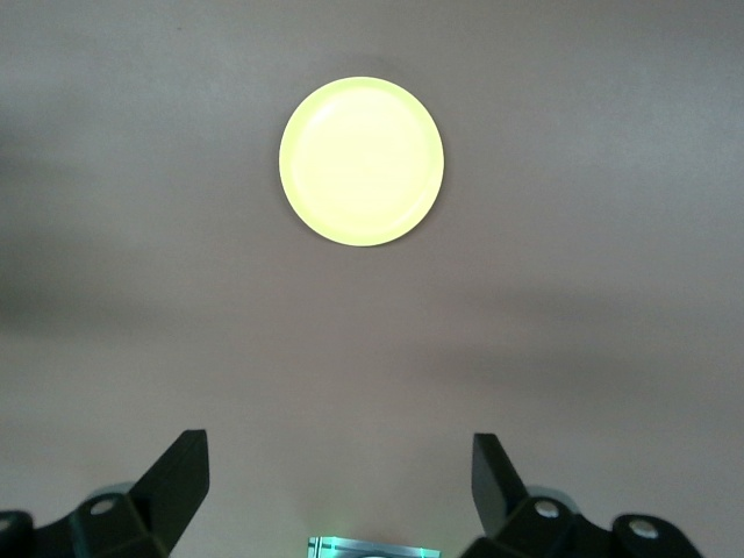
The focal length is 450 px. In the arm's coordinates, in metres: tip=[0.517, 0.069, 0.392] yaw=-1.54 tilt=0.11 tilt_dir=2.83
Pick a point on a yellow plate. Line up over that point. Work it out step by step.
Yellow plate: pixel (360, 151)
Going straight down, the gripper lands at: (374, 258)
Gap right in the image ~ -0.014 m
Gap up in the image ~ 0.125 m
Image right, in the arm's axes = (cos(yaw), sin(yaw)) = (cos(-1.54), sin(-1.54)) = (0.031, -1.000)
Image up, in the arm's axes = (-sin(yaw), cos(yaw)) = (1.000, 0.031)
Move = gap right * image right + gap up * image up = -0.014 * (0.031, -1.000) + 0.125 * (1.000, 0.031) = (0.125, 0.018) m
Target = tip + move = (0.517, 0.069) + (0.125, 0.018) = (0.642, 0.087) m
Distance to move = sqrt(0.125**2 + 0.018**2) = 0.126 m
Lined up before the move (within 0.02 m)? 0.126 >= 0.02, so no
